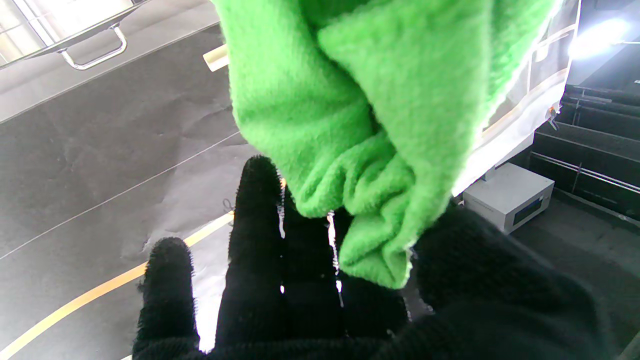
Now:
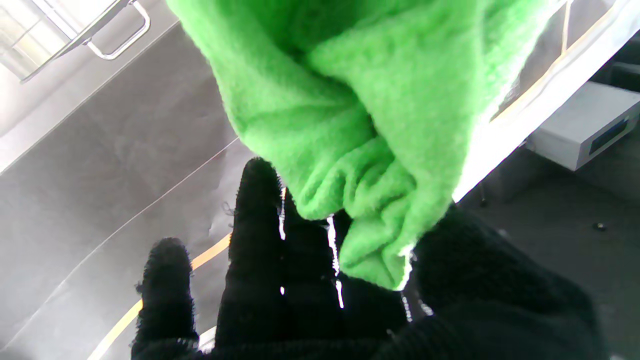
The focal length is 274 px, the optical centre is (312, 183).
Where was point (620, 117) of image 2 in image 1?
[536, 196]
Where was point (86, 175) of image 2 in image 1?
[26, 170]
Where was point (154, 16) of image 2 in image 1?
[133, 41]
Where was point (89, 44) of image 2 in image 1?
[63, 53]
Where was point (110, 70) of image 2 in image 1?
[78, 78]
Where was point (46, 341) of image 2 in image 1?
out of view
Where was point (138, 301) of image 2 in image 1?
[47, 314]
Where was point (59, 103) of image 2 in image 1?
[18, 98]
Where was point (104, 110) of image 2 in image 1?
[62, 112]
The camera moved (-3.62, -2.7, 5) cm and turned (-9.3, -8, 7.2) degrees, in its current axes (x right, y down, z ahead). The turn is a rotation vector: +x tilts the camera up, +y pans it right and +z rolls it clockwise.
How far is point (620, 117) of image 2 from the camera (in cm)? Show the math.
Match in image 1: (536, 196)
Lens distortion: too large to triangulate
Depth ≈ 166.7 cm
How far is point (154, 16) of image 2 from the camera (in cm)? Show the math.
Match in image 1: (133, 41)
Lens distortion: small
With the camera's turn undone = (133, 41) rotated by (9.3, 8, -7.2) degrees = (151, 17)
Disparity in x = 151 − 154 = -3 px, too small to triangulate
Depth ≈ 35.8 cm
